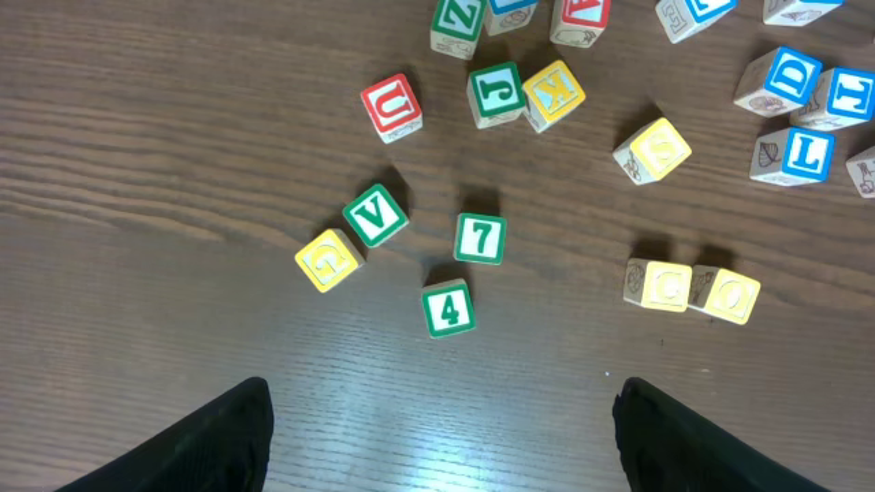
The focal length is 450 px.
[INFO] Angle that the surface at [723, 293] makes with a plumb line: 89°
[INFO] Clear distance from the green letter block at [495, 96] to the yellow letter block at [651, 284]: 4.8 in
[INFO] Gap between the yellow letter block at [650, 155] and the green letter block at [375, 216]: 5.6 in
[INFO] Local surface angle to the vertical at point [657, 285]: 89°
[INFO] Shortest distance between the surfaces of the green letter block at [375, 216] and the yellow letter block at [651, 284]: 5.9 in
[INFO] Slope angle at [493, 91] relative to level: 1°
